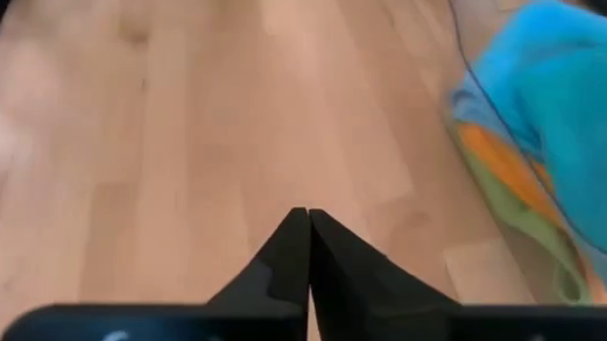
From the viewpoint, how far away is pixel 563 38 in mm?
279

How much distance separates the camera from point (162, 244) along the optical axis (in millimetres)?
306

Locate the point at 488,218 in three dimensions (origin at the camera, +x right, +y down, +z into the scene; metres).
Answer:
(0.140, 0.036, 0.295)

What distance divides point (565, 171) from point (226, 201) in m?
0.24

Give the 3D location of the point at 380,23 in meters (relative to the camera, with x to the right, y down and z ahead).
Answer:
(0.086, -0.167, 0.433)

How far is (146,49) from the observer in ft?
1.48

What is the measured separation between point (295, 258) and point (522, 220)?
0.26 m

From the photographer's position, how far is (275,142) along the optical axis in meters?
0.35

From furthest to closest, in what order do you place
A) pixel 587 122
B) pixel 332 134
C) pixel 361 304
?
1. pixel 332 134
2. pixel 587 122
3. pixel 361 304

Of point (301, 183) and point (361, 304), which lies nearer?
point (361, 304)

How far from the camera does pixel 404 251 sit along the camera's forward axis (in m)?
0.29

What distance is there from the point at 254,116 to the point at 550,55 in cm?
24.5

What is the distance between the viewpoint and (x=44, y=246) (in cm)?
31.5

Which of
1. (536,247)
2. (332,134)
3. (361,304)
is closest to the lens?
(361,304)

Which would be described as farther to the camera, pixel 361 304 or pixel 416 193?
pixel 416 193

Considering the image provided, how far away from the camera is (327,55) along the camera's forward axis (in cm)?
41.4

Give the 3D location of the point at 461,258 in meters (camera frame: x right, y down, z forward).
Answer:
(0.114, 0.064, 0.280)

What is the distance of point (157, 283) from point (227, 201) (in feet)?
0.28

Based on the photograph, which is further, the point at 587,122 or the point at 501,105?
the point at 501,105

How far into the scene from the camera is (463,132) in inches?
12.68

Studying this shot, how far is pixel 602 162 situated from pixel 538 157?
0.04 m

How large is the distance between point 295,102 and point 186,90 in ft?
0.41

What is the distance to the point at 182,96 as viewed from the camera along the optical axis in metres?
0.40
